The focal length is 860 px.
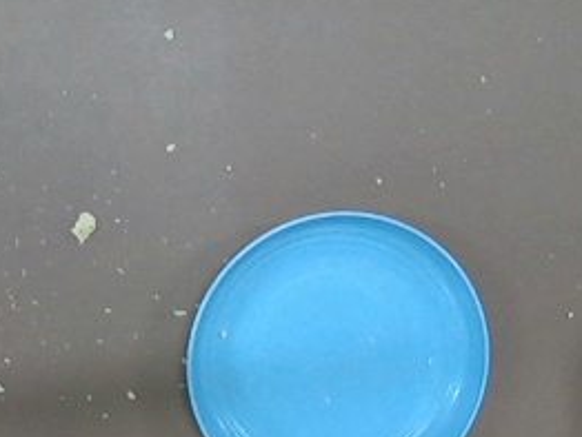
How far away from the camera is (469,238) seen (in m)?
0.601

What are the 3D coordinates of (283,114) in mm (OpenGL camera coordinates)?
(-7, 66, -576)

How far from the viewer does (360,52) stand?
583 mm

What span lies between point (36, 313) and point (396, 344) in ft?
0.794

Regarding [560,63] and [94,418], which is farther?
[560,63]

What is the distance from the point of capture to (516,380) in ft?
2.006

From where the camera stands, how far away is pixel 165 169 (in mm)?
563

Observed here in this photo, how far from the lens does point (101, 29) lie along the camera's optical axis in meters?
0.553

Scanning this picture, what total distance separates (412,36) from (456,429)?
260 mm

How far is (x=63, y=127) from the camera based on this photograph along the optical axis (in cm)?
55.0

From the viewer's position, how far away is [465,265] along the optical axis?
60.2cm

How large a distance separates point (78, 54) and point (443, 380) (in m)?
0.322

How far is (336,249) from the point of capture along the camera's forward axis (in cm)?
57.7

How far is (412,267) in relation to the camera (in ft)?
1.918

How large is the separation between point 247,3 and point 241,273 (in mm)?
171

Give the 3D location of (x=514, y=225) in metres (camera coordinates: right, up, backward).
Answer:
(0.147, -0.007, -0.607)

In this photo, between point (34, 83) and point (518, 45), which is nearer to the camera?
point (34, 83)

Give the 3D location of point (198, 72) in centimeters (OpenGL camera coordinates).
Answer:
(-6.0, 9.2, -56.5)

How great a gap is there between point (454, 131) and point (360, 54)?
0.262 feet

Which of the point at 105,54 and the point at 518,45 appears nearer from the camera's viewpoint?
the point at 105,54
